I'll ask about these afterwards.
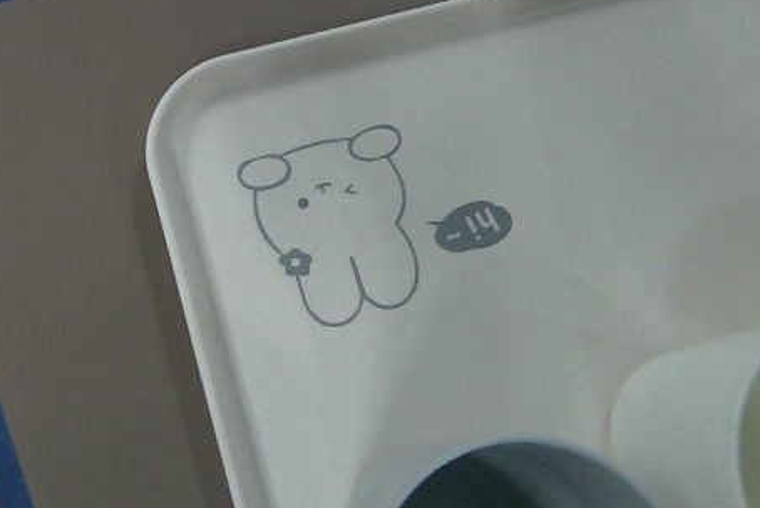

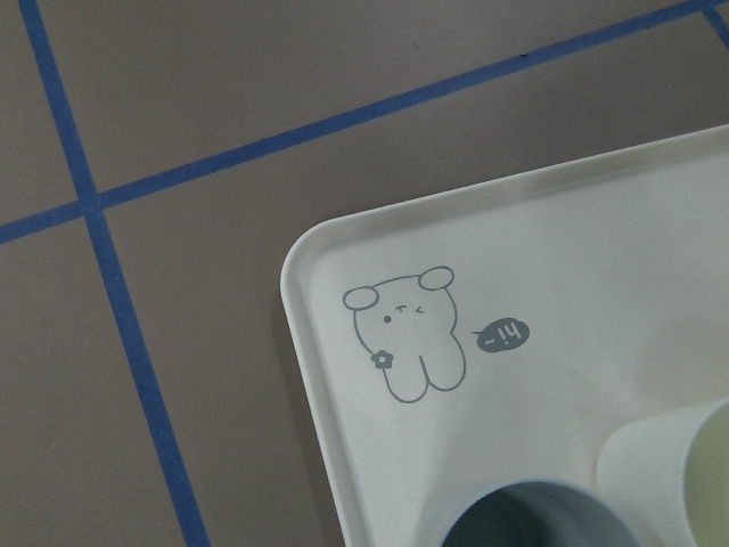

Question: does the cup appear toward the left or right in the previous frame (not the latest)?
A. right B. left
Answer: A

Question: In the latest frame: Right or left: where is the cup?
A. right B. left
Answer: A

